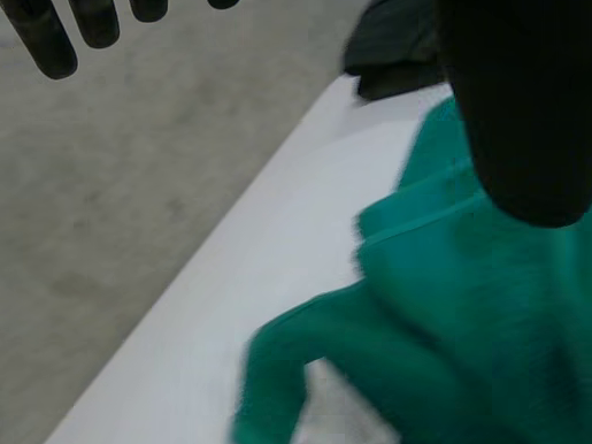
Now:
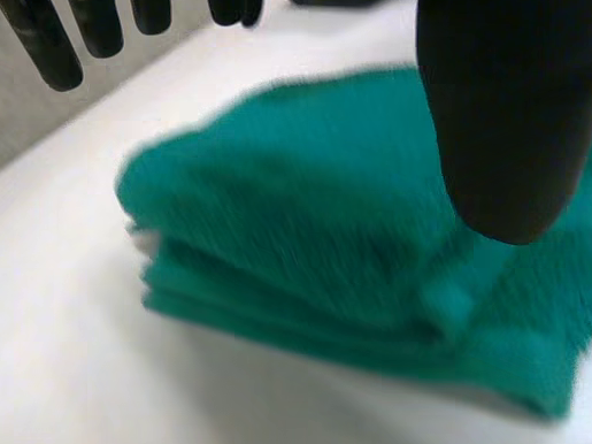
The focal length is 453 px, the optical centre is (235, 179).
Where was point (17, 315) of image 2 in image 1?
out of view
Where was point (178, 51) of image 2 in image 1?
[260, 177]
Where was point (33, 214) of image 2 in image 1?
[176, 383]
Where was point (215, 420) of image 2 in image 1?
out of view
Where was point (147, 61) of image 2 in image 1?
[233, 196]
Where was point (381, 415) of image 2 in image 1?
out of view
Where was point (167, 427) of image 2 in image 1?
out of view
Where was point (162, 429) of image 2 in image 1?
out of view
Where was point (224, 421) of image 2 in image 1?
out of view
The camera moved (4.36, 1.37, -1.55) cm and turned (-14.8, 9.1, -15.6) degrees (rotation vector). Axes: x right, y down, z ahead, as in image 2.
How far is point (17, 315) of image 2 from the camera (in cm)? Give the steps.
In image 1: out of view, so can't triangulate
Depth ~ 30.5 cm
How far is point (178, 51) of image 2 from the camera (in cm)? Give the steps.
In image 1: (260, 177)
Lens distortion: small
With the camera's turn undone = (260, 177) rotated by (14.8, -9.1, 15.6) degrees = (204, 55)
Shift in x = 204 - 178 = 26 px
Pixels from centre = 204 - 235 = -31 px
Depth = (focal length * move right - pixels from centre * move ahead) / shift = (453 * 4.36 - (-31) * (-1.55)) / 26 = (1975.08 - 48.05) / 26 = 1927.03 / 26 = 74.1 cm
